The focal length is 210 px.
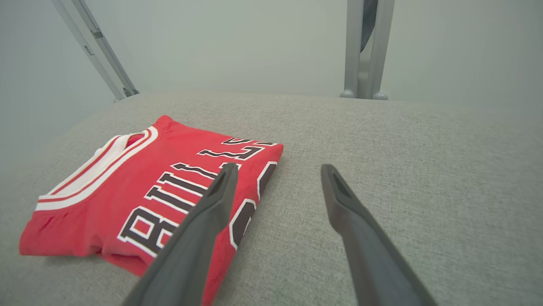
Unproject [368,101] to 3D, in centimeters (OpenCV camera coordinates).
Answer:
(14.8, -8.0, 31.8)

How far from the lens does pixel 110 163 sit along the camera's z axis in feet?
0.703

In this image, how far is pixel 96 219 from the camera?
0.555 ft

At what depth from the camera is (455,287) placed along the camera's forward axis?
124mm

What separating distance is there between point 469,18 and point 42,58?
121.4 cm

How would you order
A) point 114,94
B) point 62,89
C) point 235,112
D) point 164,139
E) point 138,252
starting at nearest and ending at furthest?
point 138,252 → point 164,139 → point 235,112 → point 62,89 → point 114,94

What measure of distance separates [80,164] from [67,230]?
175mm

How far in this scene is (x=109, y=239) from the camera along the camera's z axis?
5.70 inches

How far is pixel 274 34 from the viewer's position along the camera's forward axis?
574 mm

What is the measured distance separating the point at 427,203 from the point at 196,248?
0.181 metres

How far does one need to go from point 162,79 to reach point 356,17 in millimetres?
760

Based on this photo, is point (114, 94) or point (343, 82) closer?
point (343, 82)

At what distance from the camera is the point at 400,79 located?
0.528 metres

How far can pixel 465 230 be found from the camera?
0.146 meters

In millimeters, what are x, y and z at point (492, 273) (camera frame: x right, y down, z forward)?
(140, 76, 125)

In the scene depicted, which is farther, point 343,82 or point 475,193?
point 343,82

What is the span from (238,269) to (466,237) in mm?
165

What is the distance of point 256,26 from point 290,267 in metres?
0.613

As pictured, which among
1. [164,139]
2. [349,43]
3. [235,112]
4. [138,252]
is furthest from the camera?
[349,43]

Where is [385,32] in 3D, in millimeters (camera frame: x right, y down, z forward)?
(264, -281, 476)

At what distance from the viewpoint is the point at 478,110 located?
0.848 feet

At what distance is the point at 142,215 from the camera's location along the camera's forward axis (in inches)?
5.85

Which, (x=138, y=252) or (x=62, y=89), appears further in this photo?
(x=62, y=89)
